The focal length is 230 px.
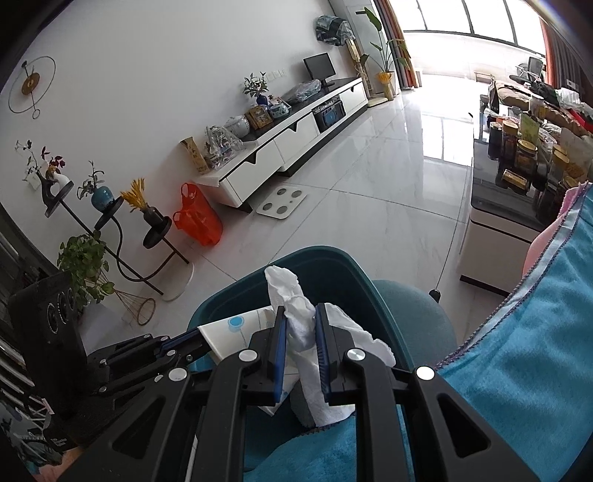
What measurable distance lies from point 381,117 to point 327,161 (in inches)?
38.52

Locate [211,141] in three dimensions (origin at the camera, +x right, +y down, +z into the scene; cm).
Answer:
(-57.6, -76.7, 130.3)

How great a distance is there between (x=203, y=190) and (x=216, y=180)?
24.2cm

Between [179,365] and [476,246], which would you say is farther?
[476,246]

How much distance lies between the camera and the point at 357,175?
137.7 centimetres

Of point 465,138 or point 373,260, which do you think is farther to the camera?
point 465,138

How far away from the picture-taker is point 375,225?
42.01 inches

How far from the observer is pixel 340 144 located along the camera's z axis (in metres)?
1.722

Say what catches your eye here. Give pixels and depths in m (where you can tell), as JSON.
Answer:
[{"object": "blue towel", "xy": [519, 352]}, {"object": "crumpled white tissue", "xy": [296, 315], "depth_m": 0.109}, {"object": "orange plastic bag", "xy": [198, 218], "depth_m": 1.319}]

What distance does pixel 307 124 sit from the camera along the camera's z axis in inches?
62.04

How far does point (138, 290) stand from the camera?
1.333m

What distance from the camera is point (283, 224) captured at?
1.312m

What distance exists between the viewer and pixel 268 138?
1.382 meters

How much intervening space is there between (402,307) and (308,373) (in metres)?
0.268

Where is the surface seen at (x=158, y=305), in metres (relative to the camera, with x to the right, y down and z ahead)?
(-0.932, 0.326, 1.294)

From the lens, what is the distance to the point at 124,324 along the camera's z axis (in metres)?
1.309

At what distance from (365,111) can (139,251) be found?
253.8 cm

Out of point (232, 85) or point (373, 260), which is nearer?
point (373, 260)
